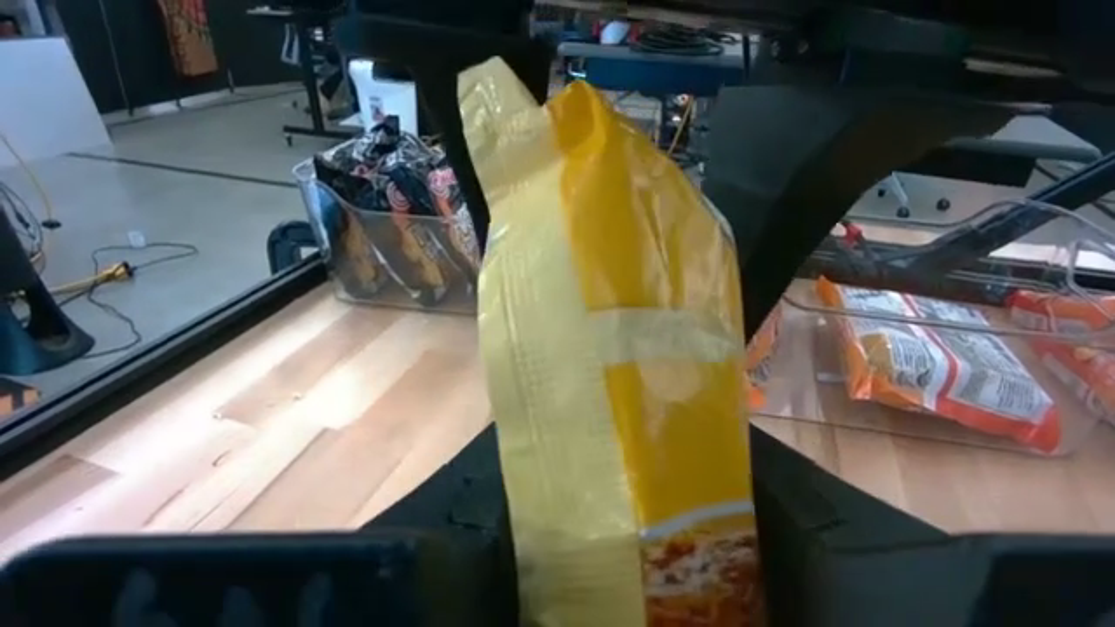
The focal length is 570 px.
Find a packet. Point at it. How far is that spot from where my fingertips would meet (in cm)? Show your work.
Where the fingertips would meet: pixel (614, 417), depth ≈ 11.0 cm
Packet: pixel (610, 350), depth ≈ 6.5 cm
Ahead = object depth − fingertip depth = 6.5 − 11.0 = -4.5 cm
Right of the fingertips ≈ -0.5 cm
Down from the fingertips ≈ -1.5 cm
Total distance = √(ahead² + right² + down²) = √((-4.5)² + (-0.5)² + (-1.5)²) = 4.8 cm
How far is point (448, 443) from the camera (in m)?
0.322
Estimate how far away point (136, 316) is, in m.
2.017
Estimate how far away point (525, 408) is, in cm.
6.7
